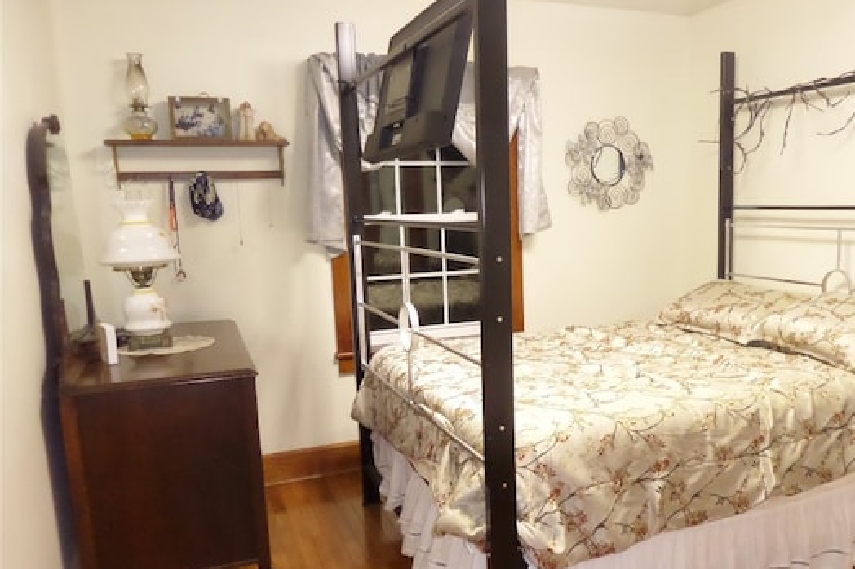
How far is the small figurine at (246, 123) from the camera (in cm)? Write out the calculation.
Endpoints: (245, 101), (245, 140)
Real size ≈ 16.2 cm
Apparent size = 140 - 101 = 39 px
Focal length ≈ 740 px
Distance = focal length * real size / apparent size = 740 * 16.2 / 39 = 307.4 cm
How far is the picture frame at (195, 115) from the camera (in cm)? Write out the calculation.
Endpoints: (168, 117), (231, 117)
Real size ≈ 25.6 cm
Apparent size = 231 - 168 = 63 px
Distance = focal length * real size / apparent size = 740 * 25.6 / 63 = 300.7 cm
